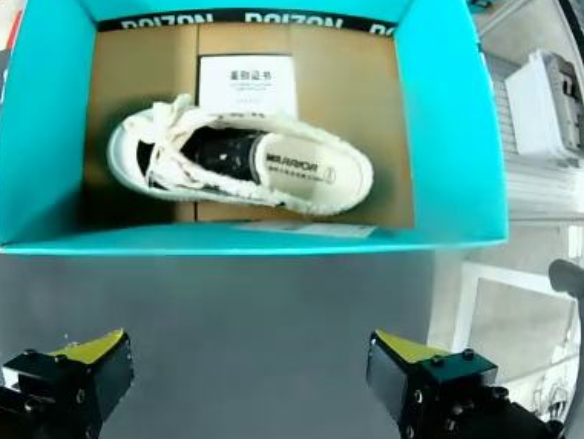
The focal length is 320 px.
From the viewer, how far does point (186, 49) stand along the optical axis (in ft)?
1.10

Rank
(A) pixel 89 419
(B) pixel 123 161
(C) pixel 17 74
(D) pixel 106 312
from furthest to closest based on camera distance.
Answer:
1. (D) pixel 106 312
2. (B) pixel 123 161
3. (C) pixel 17 74
4. (A) pixel 89 419

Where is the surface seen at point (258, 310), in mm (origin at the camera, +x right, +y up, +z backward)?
(-36, -100, -346)

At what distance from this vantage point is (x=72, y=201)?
294mm

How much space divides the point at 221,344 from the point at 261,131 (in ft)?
0.77

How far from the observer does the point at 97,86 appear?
0.32m

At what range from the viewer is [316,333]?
355 mm

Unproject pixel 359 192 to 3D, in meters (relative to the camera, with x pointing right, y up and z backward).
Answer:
(0.066, 0.026, -0.311)

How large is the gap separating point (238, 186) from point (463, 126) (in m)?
0.21

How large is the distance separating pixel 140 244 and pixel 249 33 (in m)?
0.29

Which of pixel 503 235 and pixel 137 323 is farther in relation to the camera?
pixel 137 323

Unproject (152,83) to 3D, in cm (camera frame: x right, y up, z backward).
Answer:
(-15.9, 16.1, -33.1)

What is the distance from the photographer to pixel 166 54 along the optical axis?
1.091ft

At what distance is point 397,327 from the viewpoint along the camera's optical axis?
36.8 centimetres

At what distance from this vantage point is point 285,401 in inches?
13.78

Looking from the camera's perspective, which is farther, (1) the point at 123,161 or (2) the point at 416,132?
(2) the point at 416,132

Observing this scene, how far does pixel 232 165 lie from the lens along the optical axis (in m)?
0.26

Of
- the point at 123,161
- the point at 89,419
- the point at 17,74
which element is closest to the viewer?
the point at 89,419

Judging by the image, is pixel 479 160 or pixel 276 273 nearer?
pixel 479 160

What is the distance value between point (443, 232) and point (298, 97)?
0.707 feet

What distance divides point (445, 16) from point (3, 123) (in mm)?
406

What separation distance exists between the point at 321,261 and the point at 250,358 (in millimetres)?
136

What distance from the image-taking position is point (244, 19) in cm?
33.0
